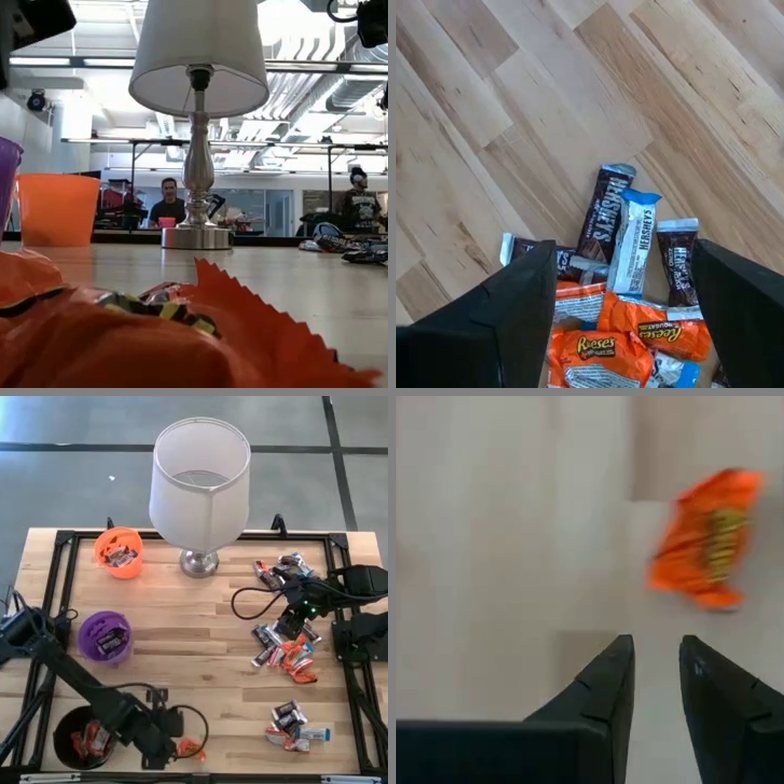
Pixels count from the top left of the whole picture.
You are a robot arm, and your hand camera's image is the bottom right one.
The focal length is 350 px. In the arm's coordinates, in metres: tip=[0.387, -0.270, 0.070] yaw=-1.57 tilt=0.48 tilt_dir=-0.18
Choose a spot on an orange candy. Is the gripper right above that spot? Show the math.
Orange candy: at (704, 540)
Where the gripper would land: (634, 646)
Error right in the image ≈ 0.032 m
Error up in the image ≈ 0.052 m
Image right, in the arm's axes = (cos(yaw), sin(yaw)) = (cos(-1.57), sin(-1.57)) = (0.001, -1.000)
Image up, in the arm's axes = (-sin(yaw), cos(yaw)) = (1.000, 0.001)
Move = error right · image right + error up · image up = 0.032 · (0.001, -1.000) + 0.052 · (1.000, 0.001) = (0.052, -0.032) m
Goal = tip + move = (0.387, -0.270) + (0.052, -0.032) = (0.439, -0.302) m
Length of the move = √(0.052² + (-0.032)²) = 0.061 m
Lined up (within 0.02 m)? 0.061 ≥ 0.02, so no
